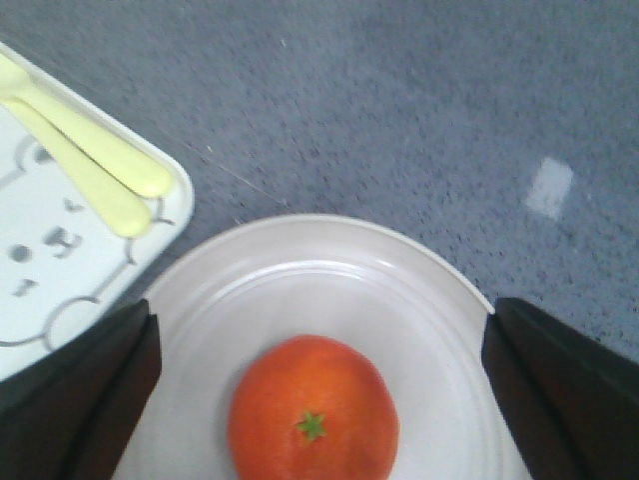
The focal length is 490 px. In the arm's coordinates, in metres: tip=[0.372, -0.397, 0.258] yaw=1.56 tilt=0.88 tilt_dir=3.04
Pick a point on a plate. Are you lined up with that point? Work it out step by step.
Plate: pixel (276, 279)
Where the gripper would land if lowered vertically: (286, 410)
Error right in the image ≈ -0.006 m
Error up in the image ≈ 0.067 m
Image right, in the arm's axes = (cos(yaw), sin(yaw)) = (cos(1.56), sin(1.56)) = (0.011, 1.000)
Image up, in the arm's axes = (-sin(yaw), cos(yaw)) = (-1.000, 0.011)
Move = error right × image right + error up × image up = -0.006 × (0.011, 1.000) + 0.067 × (-1.000, 0.011) = (-0.067, -0.005) m
Goal = tip + move = (0.372, -0.397) + (-0.067, -0.005) = (0.305, -0.402) m
Distance to move = √((-0.067)² + (-0.005)²) = 0.067 m
Lined up (within 0.02 m)? 0.067 ≥ 0.02, so no
